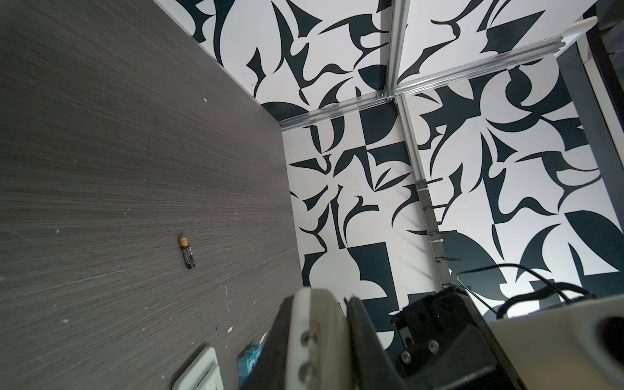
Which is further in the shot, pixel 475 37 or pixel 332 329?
pixel 475 37

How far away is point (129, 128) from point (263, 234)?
33.4 cm

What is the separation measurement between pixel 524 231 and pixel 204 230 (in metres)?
0.860

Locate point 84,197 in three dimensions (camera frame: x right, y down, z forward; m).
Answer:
(-0.229, 0.010, 0.212)

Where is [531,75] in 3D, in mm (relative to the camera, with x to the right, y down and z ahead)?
(684, -333, 702)

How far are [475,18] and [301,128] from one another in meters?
0.588

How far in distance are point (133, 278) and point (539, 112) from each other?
1.049 meters

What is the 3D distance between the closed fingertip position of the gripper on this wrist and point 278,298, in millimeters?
506

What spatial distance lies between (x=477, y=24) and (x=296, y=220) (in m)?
0.763

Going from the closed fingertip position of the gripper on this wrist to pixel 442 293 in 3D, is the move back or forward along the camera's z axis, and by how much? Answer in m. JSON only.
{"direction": "forward", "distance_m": 0.061}

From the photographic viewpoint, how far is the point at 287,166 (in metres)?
0.857

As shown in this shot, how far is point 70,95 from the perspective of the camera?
21.6 centimetres

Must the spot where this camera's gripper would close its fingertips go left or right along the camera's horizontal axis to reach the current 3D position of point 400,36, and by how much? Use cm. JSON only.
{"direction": "right", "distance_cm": 19.1}

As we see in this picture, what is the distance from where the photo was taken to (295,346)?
0.208ft

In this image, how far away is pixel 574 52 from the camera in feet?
2.248

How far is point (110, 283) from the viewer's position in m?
0.218

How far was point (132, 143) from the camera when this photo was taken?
0.266 meters

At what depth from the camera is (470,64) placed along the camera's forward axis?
2.361 ft

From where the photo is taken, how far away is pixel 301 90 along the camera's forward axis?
2.297 ft

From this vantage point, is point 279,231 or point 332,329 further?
point 279,231

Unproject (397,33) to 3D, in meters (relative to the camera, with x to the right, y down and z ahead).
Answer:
(0.181, -0.333, 0.508)

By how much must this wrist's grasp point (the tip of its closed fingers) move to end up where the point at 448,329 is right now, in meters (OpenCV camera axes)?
(0.086, 0.038, 0.050)

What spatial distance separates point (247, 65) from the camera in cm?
55.5

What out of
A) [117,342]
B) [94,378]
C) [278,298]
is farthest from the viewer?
[278,298]

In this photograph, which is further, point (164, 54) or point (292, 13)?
point (292, 13)

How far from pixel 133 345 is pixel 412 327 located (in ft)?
0.909

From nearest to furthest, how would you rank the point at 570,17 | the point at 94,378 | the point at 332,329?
the point at 332,329, the point at 94,378, the point at 570,17
